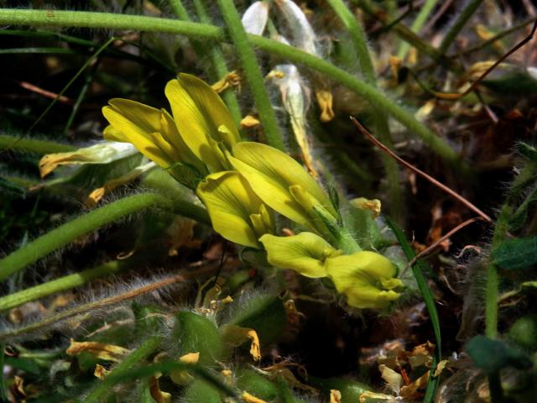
Along the viewing direction, how far away is the thin brown stick at pixel column 419, row 171?
Answer:
20.5 cm.
I need to know if the flower cluster at pixel column 252, row 190 is closer than 40 cm to the camera.
Answer:
Yep.
Between the thin brown stick at pixel column 419, row 171 and the green leaf at pixel column 495, row 355, how far is it?
Answer:
5.3 cm.
How far is the green leaf at pixel column 495, row 355 from me, looking through this camera?
Answer:
16.2 cm.
Where along the depth axis is the yellow petal at pixel column 277, row 179, counting from the camera?
Answer:
18.3 cm.
Give me the depth of pixel column 414, row 204.
Answer:
24.3 cm.
Less than 28 cm from the camera: is that where pixel column 532, row 345 is?
Answer:
Yep.
Which is at a greater distance from the camera, pixel column 379, row 60 or pixel column 117, row 115?
Answer:
Pixel column 379, row 60.
